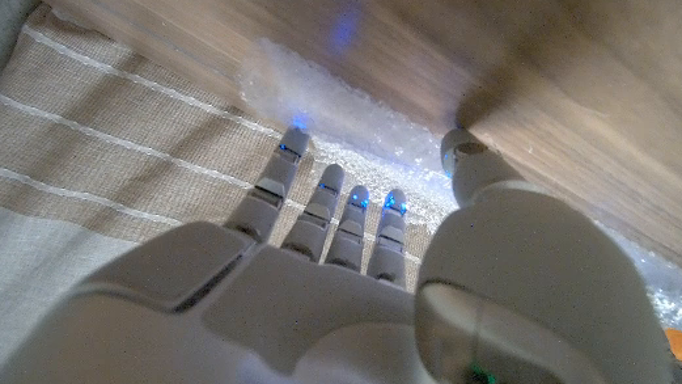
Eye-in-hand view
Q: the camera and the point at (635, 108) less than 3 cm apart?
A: No.
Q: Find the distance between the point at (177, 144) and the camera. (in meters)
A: 0.571 m.
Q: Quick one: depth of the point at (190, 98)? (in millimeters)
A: 565 mm.
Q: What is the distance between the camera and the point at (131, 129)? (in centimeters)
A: 55.9 cm.
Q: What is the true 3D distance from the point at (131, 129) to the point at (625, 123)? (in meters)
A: 0.667 m.
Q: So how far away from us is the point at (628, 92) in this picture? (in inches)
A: 2.4 in.
